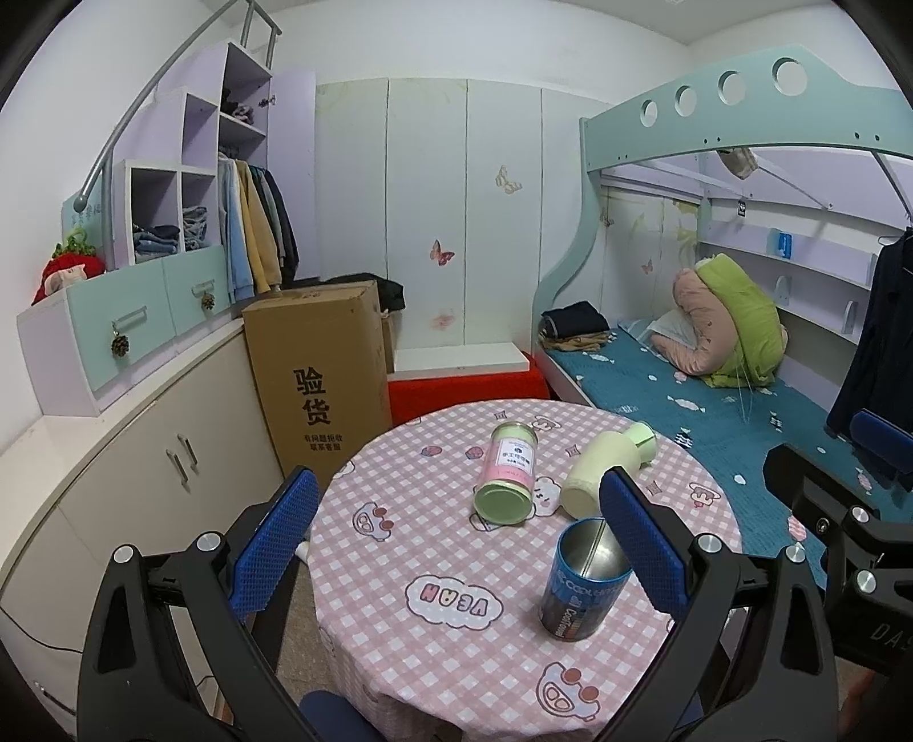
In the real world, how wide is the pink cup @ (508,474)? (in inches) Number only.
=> 2.5
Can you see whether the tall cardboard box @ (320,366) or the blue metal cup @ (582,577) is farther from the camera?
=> tall cardboard box
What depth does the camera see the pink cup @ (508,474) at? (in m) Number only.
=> 0.394
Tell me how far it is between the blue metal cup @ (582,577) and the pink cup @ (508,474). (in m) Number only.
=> 0.188
